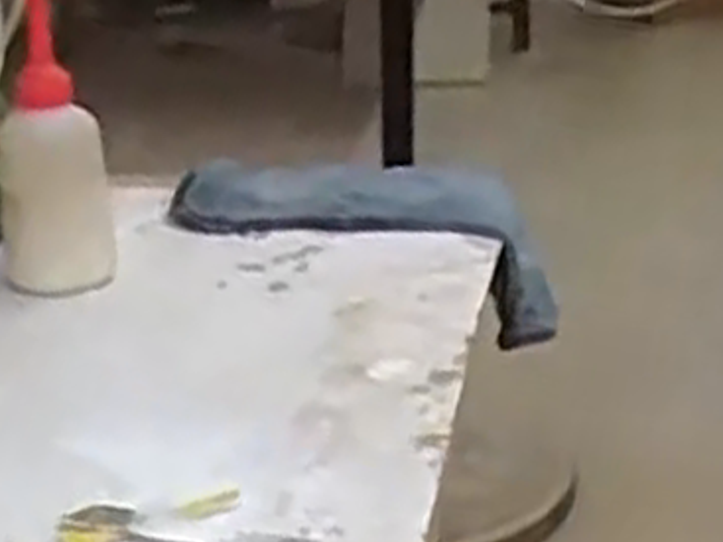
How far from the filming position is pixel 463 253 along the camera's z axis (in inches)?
35.71

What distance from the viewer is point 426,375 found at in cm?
74.6

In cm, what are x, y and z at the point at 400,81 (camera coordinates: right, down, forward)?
(3.6, -17.9, 151.8)

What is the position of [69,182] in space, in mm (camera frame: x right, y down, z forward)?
(-159, -48, 851)

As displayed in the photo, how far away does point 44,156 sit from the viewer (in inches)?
33.10

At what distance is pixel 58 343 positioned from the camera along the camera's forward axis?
0.80m

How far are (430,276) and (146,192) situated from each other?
0.23m

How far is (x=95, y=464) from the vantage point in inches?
27.38

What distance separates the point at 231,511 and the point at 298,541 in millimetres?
35

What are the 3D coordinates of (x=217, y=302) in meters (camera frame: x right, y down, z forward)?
(-0.079, 0.017, 0.860)

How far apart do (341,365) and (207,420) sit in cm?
7.8

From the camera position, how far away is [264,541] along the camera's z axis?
629 mm

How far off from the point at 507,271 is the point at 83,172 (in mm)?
258

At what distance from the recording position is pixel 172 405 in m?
0.75

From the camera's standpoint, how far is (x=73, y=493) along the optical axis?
683 mm

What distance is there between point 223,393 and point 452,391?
112 millimetres

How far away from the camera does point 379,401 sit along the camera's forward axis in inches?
28.93
